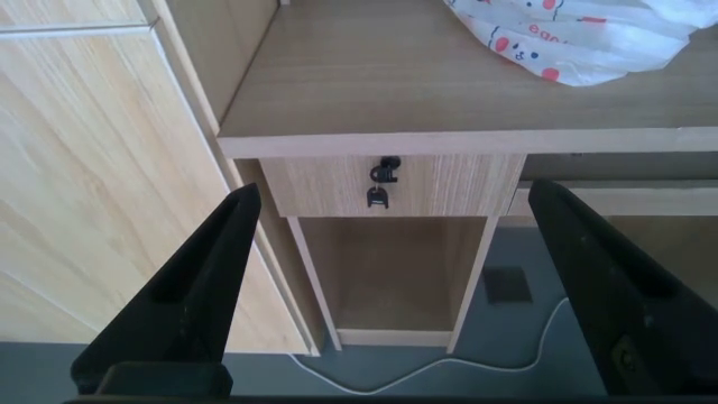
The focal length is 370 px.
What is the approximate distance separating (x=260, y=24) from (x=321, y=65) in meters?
0.135

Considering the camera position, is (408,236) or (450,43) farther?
(408,236)

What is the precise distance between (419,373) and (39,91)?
0.866 metres

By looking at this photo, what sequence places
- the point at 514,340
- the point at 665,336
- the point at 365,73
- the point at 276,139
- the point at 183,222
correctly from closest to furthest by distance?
the point at 665,336 → the point at 276,139 → the point at 365,73 → the point at 183,222 → the point at 514,340

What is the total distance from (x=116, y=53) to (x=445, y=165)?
1.071 feet

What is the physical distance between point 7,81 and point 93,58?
3.84 inches

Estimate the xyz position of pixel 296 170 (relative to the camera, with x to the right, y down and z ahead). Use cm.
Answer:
(-7.1, -4.7, 40.9)

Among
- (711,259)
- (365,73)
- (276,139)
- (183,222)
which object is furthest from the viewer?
(711,259)

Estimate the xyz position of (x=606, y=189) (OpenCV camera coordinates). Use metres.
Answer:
(0.287, -0.027, 0.419)

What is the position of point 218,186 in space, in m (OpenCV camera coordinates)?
(-0.165, -0.029, 0.421)

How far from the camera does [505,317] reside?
37.44 inches

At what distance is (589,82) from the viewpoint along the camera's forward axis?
37.4 cm

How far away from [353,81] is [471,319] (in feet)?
2.464

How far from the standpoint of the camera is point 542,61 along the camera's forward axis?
1.252ft

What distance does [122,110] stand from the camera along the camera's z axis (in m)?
0.346

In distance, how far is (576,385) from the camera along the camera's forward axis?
2.817ft

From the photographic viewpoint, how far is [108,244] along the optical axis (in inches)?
20.56

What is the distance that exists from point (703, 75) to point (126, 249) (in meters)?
0.756

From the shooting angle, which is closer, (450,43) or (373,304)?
(450,43)

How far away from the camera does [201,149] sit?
380 mm

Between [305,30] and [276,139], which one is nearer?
[276,139]

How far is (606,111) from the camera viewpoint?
356 mm

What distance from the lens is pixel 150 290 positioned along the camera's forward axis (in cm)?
8.7
